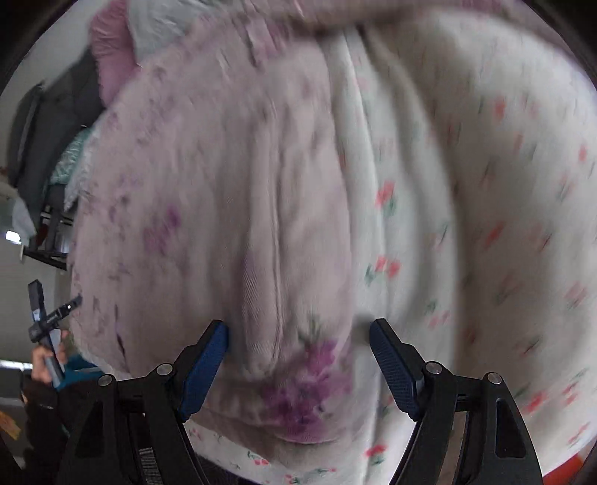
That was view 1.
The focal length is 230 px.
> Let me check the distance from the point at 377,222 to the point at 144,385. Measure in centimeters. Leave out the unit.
12.5
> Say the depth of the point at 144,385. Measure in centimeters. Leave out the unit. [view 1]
5.9
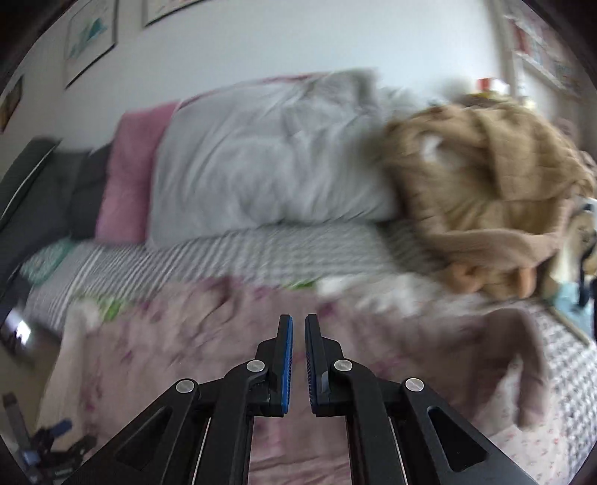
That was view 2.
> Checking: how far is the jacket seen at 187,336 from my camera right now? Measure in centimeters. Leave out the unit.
36.0
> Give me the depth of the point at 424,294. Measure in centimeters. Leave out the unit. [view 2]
38.9
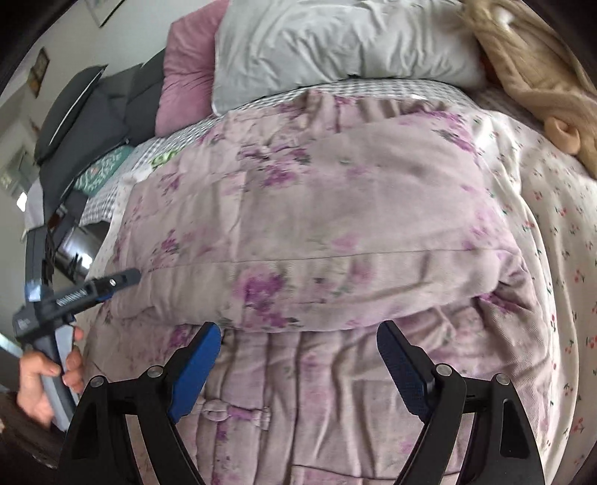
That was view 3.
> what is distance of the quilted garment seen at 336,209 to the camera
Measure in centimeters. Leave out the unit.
16.5
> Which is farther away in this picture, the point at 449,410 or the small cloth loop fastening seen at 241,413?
small cloth loop fastening seen at 241,413
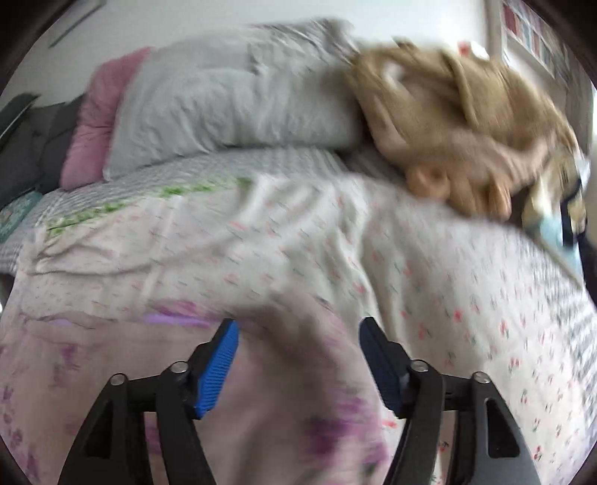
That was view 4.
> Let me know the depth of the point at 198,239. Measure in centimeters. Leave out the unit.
29.5
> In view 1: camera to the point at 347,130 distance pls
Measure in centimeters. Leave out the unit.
11.8
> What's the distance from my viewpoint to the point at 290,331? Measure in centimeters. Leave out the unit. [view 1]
10.4
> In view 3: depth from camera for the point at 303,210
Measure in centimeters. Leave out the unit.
17.3
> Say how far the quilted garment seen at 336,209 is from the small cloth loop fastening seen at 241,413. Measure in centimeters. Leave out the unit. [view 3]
17.1
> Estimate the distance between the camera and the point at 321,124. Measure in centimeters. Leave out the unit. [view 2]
57.7
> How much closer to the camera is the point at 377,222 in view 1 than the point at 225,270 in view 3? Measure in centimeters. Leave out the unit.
6.4
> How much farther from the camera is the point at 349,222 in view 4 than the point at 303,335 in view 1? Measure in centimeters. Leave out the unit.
21.7
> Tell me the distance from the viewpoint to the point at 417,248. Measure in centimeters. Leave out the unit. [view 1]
11.0
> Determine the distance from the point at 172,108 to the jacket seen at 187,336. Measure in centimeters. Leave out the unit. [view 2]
76.6
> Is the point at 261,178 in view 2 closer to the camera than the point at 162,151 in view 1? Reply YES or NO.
NO
